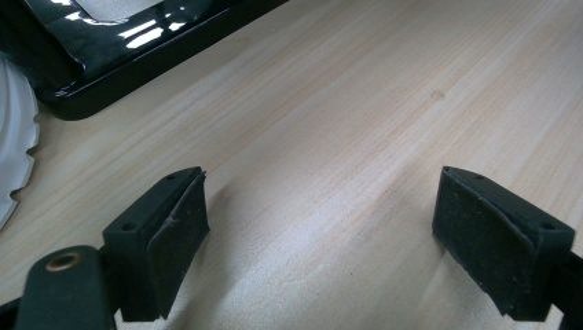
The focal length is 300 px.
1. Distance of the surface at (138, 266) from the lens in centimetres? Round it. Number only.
6
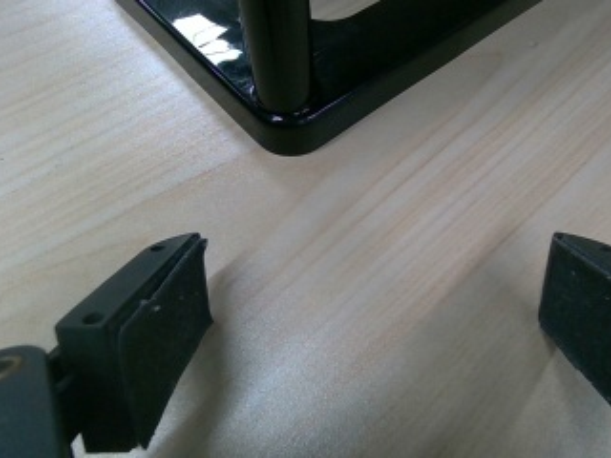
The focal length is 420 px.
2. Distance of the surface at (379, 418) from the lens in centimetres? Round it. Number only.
9
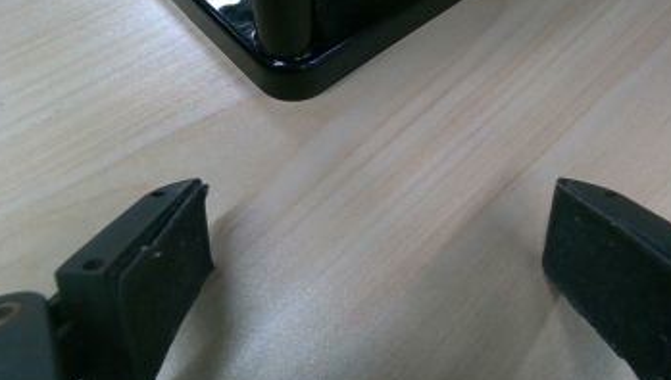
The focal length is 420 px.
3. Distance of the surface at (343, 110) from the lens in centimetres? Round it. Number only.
12
